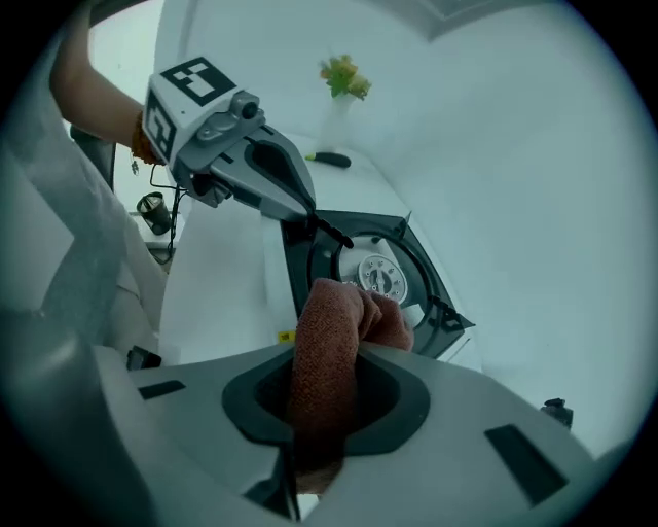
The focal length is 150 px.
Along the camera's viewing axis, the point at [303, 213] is 6 in out.
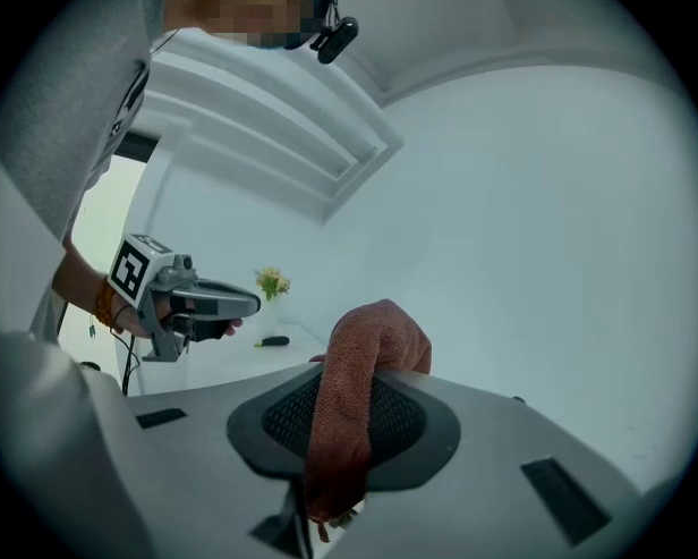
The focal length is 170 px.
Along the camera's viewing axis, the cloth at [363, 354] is 4 in out.
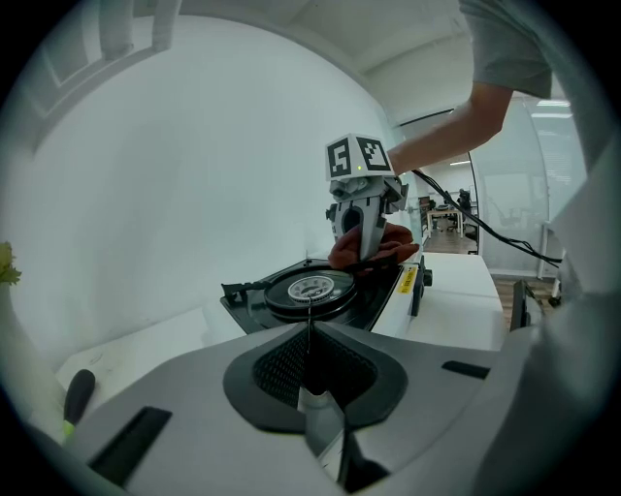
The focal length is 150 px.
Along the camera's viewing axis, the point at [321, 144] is 25 in out.
